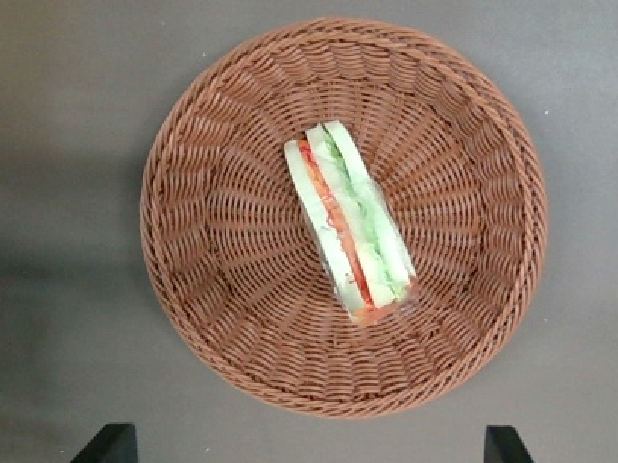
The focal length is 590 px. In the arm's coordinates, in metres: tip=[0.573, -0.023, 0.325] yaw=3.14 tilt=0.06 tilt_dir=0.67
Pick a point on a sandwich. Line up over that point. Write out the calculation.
Sandwich: at (349, 220)
Spot straight below the gripper: (353, 260)
Gap right in the image ≈ -0.003 m
Gap up in the image ≈ 0.022 m
Image right, in the arm's axes = (cos(yaw), sin(yaw)) = (cos(3.14), sin(3.14)) = (-1.000, 0.002)
Image up, in the arm's axes = (-sin(yaw), cos(yaw)) = (-0.002, -1.000)
Move = gap right × image right + gap up × image up = -0.003 × (-1.000, 0.002) + 0.022 × (-0.002, -1.000) = (0.003, -0.022) m
Goal = tip + move = (0.573, -0.023) + (0.003, -0.022) = (0.576, -0.045) m
Length of the move = √(0.003² + (-0.022)²) = 0.022 m
Lined up before the move (within 0.02 m)? 0.022 ≥ 0.02, so no
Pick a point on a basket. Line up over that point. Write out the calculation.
Basket: at (217, 311)
Spot straight below the gripper: (353, 260)
Gap right in the image ≈ -0.114 m
Gap up in the image ≈ -0.062 m
Image right, in the arm's axes = (cos(yaw), sin(yaw)) = (cos(3.14), sin(3.14)) = (-1.000, 0.002)
Image up, in the arm's axes = (-sin(yaw), cos(yaw)) = (-0.002, -1.000)
Move = gap right × image right + gap up × image up = -0.114 × (-1.000, 0.002) + (-0.062) × (-0.002, -1.000) = (0.114, 0.062) m
Goal = tip + move = (0.573, -0.023) + (0.114, 0.062) = (0.687, 0.039) m
Length of the move = √(0.114² + 0.062²) = 0.130 m
Lined up before the move (within 0.02 m)? 0.130 ≥ 0.02, so no
